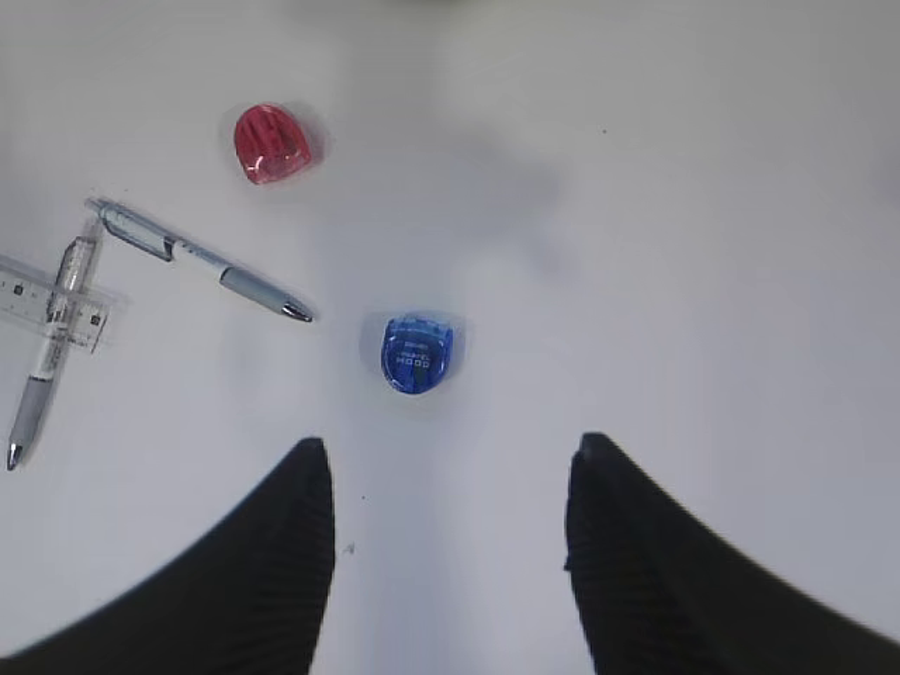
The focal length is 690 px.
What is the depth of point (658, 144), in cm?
38.4
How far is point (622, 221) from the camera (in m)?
0.383
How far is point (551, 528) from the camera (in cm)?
37.7
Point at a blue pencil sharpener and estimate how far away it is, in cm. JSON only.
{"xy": [418, 353], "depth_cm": 37.0}
